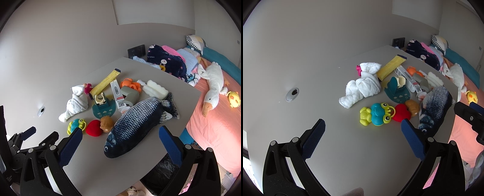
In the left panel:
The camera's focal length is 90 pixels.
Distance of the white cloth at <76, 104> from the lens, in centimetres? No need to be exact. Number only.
27
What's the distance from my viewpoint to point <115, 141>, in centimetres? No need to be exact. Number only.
18
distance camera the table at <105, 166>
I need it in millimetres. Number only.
180
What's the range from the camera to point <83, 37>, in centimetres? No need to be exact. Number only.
34
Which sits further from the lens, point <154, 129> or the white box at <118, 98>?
white box at <118, 98>
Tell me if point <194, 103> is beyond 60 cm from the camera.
no
